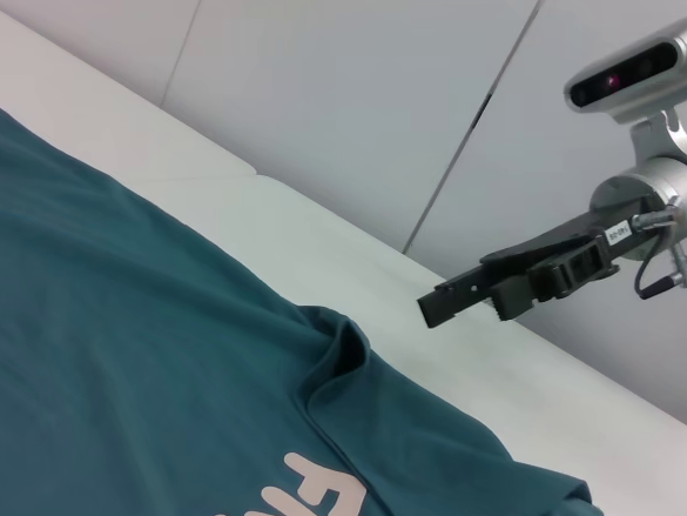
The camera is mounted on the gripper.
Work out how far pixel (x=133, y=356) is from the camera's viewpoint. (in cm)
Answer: 39.5 centimeters.
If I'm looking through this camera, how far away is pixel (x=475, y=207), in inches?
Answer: 33.0 inches.
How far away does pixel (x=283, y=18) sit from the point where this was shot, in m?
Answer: 0.886 meters.
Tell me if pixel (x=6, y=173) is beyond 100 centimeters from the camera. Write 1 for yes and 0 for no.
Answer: 0
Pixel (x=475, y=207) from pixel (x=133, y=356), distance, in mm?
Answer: 531 millimeters.
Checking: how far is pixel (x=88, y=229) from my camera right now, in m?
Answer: 0.509 meters.
